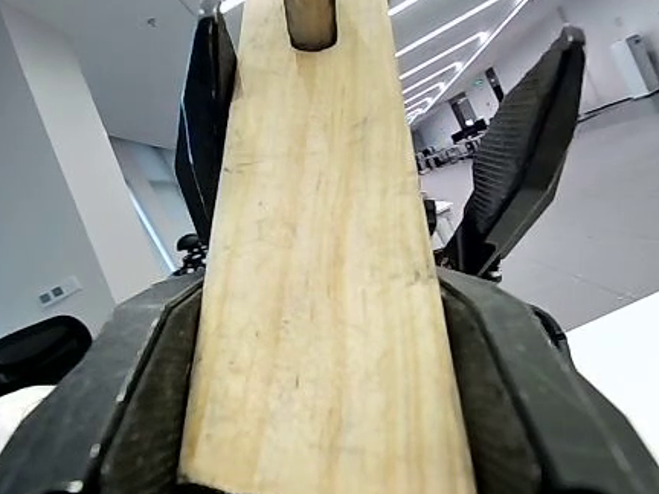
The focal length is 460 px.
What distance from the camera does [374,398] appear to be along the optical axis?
6.9cm

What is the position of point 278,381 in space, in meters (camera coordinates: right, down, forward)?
(-0.008, 0.021, 0.071)

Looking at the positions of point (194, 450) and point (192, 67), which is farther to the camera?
point (192, 67)

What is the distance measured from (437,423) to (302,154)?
58 millimetres

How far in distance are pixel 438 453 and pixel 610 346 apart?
0.645 metres

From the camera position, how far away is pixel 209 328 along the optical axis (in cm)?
7.7

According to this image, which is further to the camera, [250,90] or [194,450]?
[250,90]

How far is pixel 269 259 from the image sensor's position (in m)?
0.084

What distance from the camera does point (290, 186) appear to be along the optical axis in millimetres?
93

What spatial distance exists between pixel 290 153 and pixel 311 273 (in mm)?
30

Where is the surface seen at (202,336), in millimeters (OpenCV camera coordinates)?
(-21, 15, 77)

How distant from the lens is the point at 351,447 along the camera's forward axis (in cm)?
6.5

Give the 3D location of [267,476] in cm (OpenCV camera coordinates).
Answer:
(-0.9, 3.2, 6.4)

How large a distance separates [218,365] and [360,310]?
0.080 feet

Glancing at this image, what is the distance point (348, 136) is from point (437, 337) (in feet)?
0.156

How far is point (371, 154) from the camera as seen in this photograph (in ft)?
0.312

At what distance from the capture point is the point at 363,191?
0.090m

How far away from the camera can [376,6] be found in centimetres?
11.9

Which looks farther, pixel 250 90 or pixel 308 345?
pixel 250 90

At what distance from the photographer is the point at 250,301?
0.263ft
